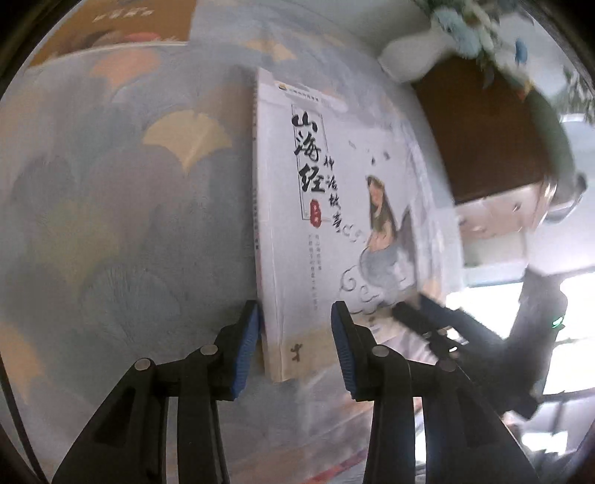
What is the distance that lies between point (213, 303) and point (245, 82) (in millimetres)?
160

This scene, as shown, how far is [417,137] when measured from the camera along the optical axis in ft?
1.012

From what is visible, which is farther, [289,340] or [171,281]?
[289,340]

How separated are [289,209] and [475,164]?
0.418 meters

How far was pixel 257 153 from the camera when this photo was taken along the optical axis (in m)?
0.131

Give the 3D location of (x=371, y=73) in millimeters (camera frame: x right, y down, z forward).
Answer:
(123, -278, 272)

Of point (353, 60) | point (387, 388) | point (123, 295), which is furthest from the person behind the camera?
point (353, 60)

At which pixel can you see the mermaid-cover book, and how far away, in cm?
[334, 208], 16.0 cm

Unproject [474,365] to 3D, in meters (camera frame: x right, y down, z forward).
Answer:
(0.128, 0.083, 0.109)

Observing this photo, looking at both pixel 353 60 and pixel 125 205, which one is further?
pixel 353 60

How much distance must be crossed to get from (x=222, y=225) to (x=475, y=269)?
1.752m

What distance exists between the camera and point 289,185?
0.141m

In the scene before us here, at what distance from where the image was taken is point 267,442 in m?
0.111

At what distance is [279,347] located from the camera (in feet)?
0.393

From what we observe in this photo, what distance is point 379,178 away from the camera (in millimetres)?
201

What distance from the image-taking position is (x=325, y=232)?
0.499ft

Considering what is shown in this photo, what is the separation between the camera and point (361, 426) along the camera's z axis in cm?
15.4

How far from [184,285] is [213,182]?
0.058m
